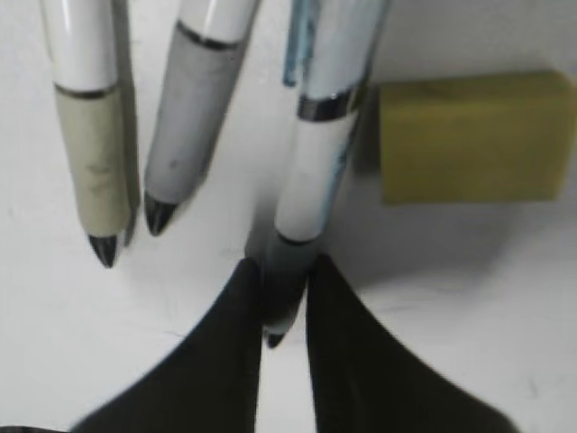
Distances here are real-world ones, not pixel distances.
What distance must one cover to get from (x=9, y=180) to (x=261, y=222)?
0.064 meters

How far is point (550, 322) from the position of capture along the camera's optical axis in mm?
122

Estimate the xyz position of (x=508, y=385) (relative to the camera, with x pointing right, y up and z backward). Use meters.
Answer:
(0.071, -0.060, -0.144)

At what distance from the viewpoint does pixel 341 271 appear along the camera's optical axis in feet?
0.391

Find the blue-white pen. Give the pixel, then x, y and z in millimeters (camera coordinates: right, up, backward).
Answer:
(315, 172), at (5, 5, -84)

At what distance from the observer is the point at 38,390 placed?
0.191m

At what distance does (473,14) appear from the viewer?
7.4 cm

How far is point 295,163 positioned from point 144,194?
0.038m

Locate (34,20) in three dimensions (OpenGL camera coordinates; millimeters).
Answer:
(-48, 34, -84)

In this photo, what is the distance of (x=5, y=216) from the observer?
0.397 feet

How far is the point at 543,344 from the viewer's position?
0.129m

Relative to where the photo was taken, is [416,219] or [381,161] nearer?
[381,161]

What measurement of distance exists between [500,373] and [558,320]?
29 mm

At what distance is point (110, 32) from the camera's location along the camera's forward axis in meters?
0.080

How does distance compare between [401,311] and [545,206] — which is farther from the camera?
[401,311]

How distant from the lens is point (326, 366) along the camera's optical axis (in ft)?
0.289

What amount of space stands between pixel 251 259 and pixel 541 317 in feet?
0.262

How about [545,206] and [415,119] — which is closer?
[415,119]
